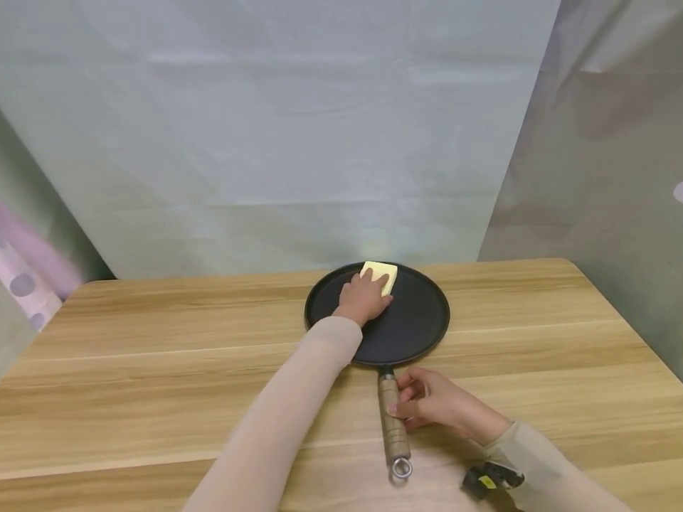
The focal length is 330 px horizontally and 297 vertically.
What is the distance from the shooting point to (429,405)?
377 millimetres

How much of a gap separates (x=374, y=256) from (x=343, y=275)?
3.17 inches

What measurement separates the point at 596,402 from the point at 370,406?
0.326m

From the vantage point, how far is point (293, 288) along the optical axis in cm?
63.5

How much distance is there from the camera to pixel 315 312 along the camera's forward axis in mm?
591

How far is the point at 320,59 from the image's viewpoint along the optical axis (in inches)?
17.59

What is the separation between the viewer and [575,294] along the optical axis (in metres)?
0.611

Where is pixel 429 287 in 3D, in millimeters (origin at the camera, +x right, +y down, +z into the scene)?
(169, 67, 629)

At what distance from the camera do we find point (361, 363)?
514 mm

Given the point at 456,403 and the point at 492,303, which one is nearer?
the point at 456,403

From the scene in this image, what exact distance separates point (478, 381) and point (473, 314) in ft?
0.436

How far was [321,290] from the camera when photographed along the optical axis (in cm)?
62.1

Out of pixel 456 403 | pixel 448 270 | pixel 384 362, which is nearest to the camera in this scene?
pixel 456 403

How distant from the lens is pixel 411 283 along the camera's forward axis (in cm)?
64.0

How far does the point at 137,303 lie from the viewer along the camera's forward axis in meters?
0.626

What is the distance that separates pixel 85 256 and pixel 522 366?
2.621ft

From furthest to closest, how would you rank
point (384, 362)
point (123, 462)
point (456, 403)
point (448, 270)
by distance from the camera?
point (448, 270)
point (384, 362)
point (123, 462)
point (456, 403)

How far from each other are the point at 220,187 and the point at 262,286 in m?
0.209

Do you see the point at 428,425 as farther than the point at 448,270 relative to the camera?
No

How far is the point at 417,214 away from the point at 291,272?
0.273 metres

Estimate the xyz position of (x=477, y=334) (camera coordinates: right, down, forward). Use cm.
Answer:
(22.9, 14.6, 54.5)

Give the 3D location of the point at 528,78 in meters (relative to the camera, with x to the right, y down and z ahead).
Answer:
(0.257, -0.270, 0.441)

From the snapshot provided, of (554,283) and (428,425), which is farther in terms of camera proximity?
(554,283)
